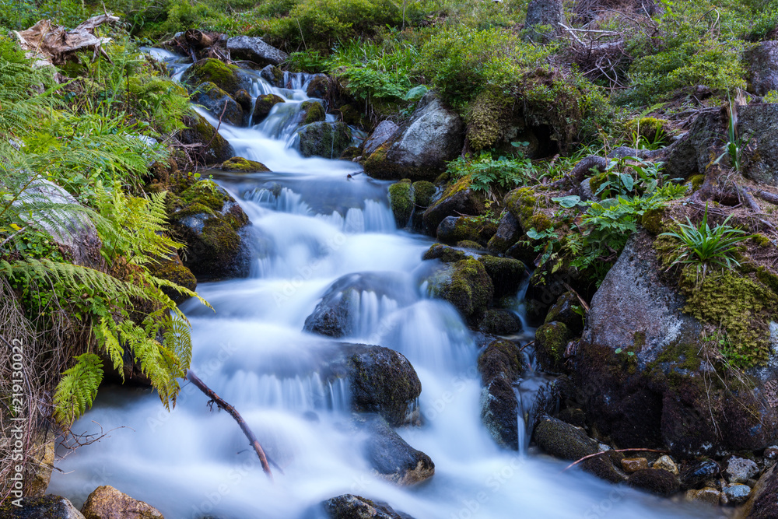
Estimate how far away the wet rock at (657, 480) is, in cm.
319.7
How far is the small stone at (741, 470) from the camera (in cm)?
310.5
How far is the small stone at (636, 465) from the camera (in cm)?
340.4
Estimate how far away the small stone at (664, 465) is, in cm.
336.1
